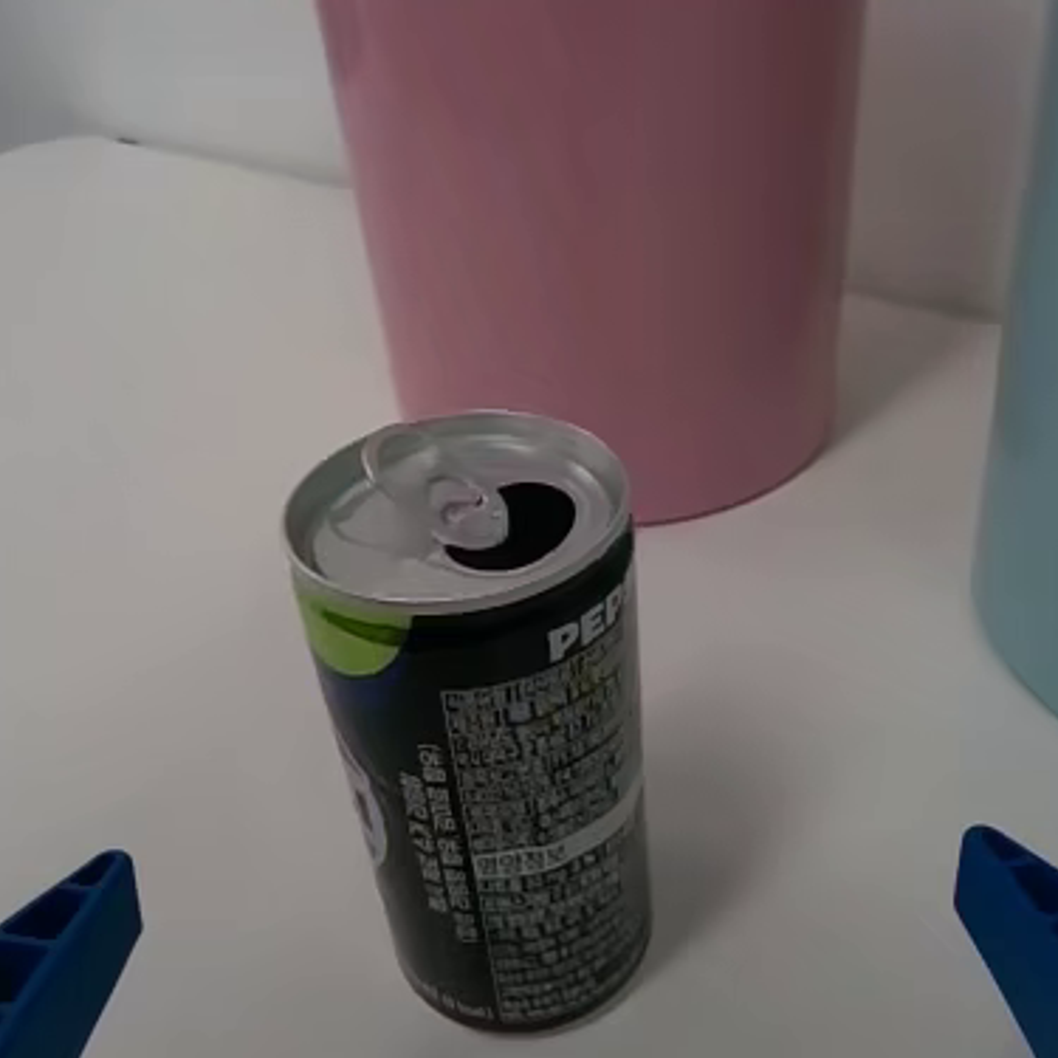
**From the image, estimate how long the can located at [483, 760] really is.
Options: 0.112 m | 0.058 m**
0.112 m

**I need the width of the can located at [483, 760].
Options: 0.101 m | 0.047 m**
0.047 m

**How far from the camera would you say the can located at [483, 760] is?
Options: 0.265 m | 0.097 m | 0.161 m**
0.161 m

